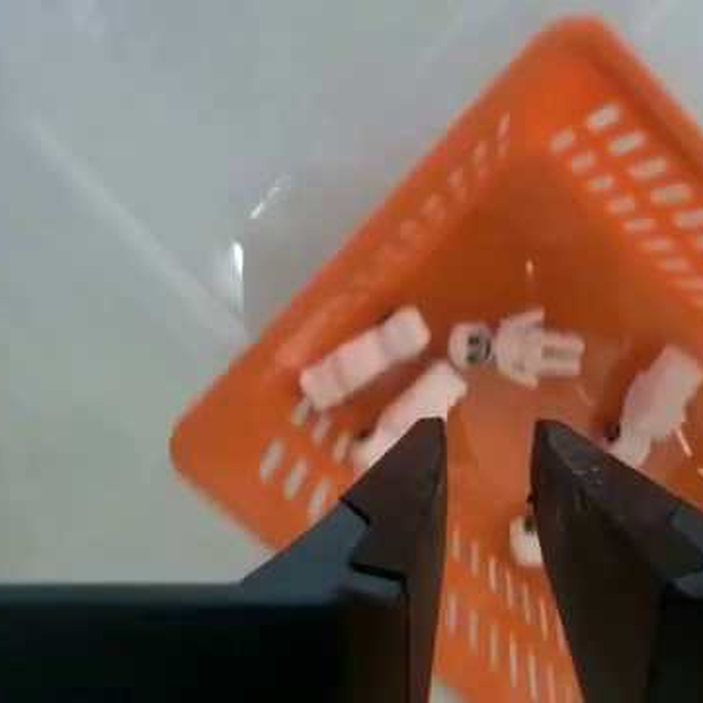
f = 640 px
Give the horizontal offset in the image from the fingertips to the orange basket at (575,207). Answer in mm. right: 24 millimetres
how far forward must the claw go to be level with the orange basket
Answer in mm. approx. 72 millimetres
Which way in the onboard image, up or down, gets the tool pointing at the orange basket? up
